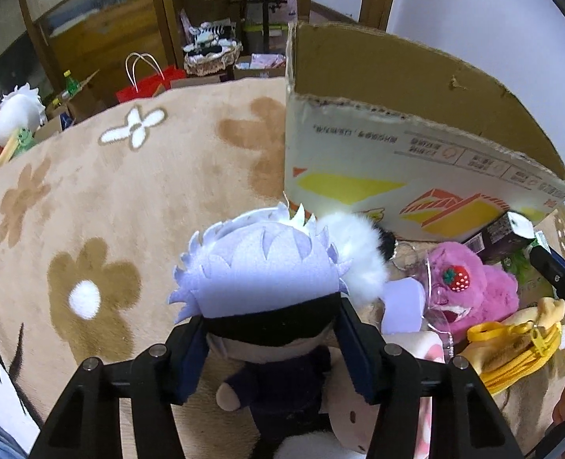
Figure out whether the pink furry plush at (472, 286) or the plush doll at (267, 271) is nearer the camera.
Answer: plush doll
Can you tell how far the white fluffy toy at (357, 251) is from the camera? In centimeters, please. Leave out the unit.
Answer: 12.8
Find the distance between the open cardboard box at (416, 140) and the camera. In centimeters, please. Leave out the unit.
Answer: 8.7
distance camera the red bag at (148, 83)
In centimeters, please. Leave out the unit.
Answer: 58.0
